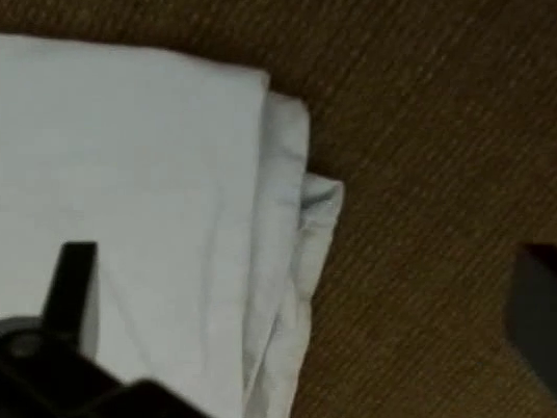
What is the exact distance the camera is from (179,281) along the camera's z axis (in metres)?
0.28

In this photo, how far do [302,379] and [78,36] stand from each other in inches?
6.50

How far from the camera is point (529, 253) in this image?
162 mm

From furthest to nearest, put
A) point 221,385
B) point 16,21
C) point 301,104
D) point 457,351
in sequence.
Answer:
point 457,351 > point 221,385 > point 301,104 > point 16,21

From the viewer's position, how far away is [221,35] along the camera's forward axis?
10.07 inches

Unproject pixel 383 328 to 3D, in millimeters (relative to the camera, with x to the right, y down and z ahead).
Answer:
(41, 47, 315)

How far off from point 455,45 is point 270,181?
7.6 centimetres

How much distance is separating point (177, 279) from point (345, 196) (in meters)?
0.07

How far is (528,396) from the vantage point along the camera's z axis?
33.8 cm

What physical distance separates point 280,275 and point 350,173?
45 millimetres

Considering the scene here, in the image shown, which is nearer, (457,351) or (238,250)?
(238,250)

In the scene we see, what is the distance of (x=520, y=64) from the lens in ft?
0.90

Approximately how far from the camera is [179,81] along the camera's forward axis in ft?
0.83

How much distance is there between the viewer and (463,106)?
0.28m

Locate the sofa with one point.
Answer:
(524,42)

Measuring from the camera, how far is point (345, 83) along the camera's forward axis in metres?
0.27

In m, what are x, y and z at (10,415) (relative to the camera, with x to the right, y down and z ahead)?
(-0.038, 0.029, 0.105)

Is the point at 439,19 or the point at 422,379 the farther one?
the point at 422,379
